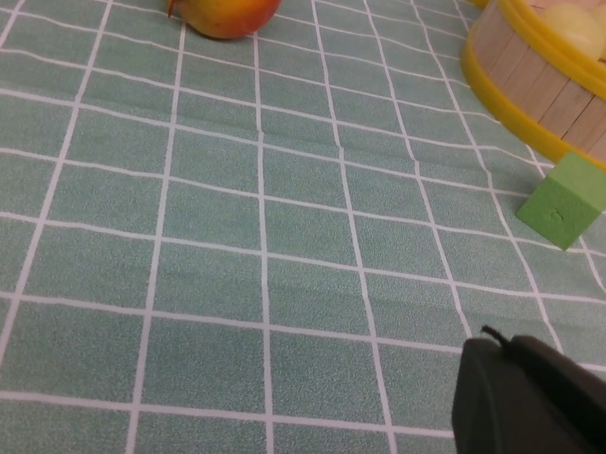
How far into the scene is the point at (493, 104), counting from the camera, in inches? 16.5
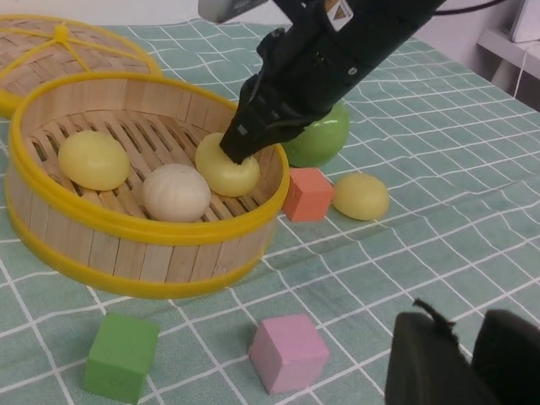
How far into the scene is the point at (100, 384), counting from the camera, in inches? 13.7
